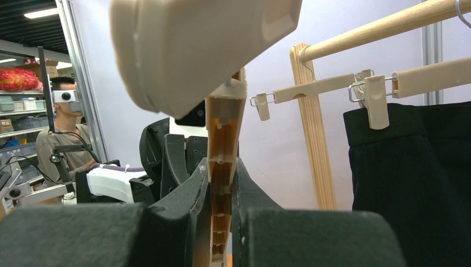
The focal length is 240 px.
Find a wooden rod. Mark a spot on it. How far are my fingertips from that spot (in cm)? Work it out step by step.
Where the fingertips would meet: pixel (223, 163), depth ≈ 14.9 cm
Wooden rod: pixel (432, 11), depth ≈ 27.3 cm
Ahead = object depth - fingertip depth = 27.3 - 14.9 = 12.4 cm
Right of the fingertips ≈ 23.5 cm
Down from the fingertips ≈ -15.8 cm
Straight-line distance = √(ahead² + right² + down²) = √(12.4² + 23.5² + (-15.8)²) = 30.9 cm
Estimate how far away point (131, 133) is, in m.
0.764
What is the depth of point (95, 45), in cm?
72.6
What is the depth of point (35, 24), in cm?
357.2
